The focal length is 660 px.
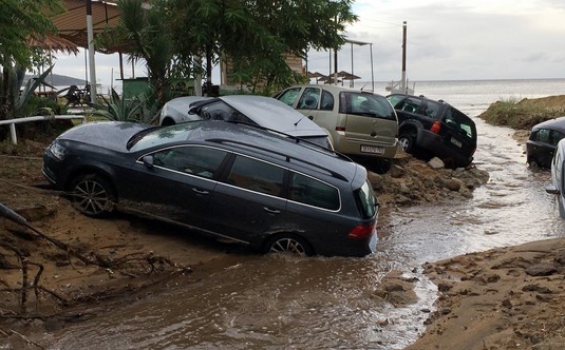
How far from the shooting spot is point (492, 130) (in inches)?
1411

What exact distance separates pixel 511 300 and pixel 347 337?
1.58 metres

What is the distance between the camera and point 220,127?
909cm

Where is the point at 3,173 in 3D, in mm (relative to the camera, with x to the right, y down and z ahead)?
(-4124, -23, 9886)

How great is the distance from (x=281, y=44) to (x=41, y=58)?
24.8 feet

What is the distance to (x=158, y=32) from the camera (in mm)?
15403

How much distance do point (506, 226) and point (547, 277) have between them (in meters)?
5.04

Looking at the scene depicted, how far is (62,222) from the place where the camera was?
27.0 ft

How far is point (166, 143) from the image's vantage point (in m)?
8.46

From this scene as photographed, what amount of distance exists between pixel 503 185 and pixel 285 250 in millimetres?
10227

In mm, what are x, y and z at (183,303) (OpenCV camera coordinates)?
(-1012, 1311, 6732)

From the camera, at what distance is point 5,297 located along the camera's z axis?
635cm

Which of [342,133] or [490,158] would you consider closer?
[342,133]

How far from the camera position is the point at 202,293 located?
7.01 meters

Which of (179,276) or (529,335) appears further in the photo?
(179,276)

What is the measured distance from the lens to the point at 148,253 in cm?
762

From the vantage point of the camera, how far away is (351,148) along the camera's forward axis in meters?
13.5

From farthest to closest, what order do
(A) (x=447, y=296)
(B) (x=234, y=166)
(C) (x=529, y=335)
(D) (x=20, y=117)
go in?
(D) (x=20, y=117) → (B) (x=234, y=166) → (A) (x=447, y=296) → (C) (x=529, y=335)

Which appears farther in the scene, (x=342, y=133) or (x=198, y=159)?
(x=342, y=133)

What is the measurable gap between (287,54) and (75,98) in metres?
9.91

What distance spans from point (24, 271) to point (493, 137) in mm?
27999

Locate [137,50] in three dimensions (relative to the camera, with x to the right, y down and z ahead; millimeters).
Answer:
(-3384, -2931, 15530)

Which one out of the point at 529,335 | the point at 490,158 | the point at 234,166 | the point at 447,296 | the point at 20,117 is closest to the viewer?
the point at 529,335
